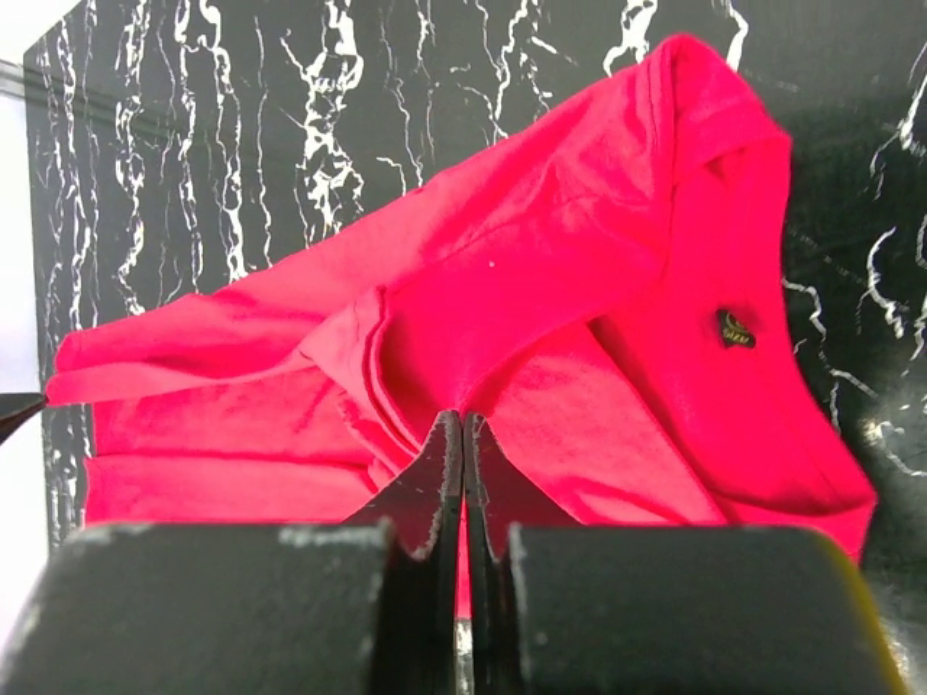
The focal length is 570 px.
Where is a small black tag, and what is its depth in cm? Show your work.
Position in the image: (735, 333)
Edges: (717, 318), (745, 347)
Size in the image = √((745 − 717)² + (347 − 318)²) = 40 px
Physical size ≈ 1.6 cm
Distance = focal length × physical size / size in the image = 570 × 1.6 / 40 = 22.8 cm
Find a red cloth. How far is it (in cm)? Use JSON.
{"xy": [664, 435], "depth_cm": 24.9}
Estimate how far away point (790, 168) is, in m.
0.229
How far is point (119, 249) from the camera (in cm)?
54.2
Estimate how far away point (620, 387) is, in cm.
25.9
